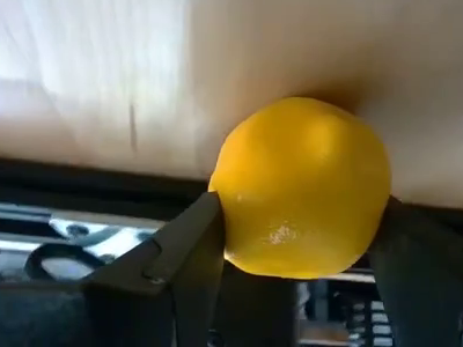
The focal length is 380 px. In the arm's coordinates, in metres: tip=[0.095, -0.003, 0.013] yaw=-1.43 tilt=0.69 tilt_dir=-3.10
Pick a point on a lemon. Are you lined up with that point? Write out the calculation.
Lemon: at (300, 185)
Going straight down, the gripper lands at: (304, 124)
Offset right in the image: about -0.002 m
Offset up in the image: about 0.023 m, after correcting for the viewing angle (in raw pixels, the point is below the landing spot)
Image right, in the arm's axes = (cos(yaw), sin(yaw)) = (cos(-1.43), sin(-1.43)) = (0.140, -0.990)
Image up, in the arm's axes = (-sin(yaw), cos(yaw)) = (0.990, 0.140)
Move = offset right * image right + offset up * image up = -0.002 * (0.140, -0.990) + 0.023 * (0.990, 0.140) = (0.022, 0.005) m
Goal = tip + move = (0.095, -0.003) + (0.022, 0.005) = (0.117, 0.002) m
Length of the move = sqrt(0.022^2 + 0.005^2) = 0.023 m
Lined up (within 0.02 m)? 0.023 >= 0.02, so no
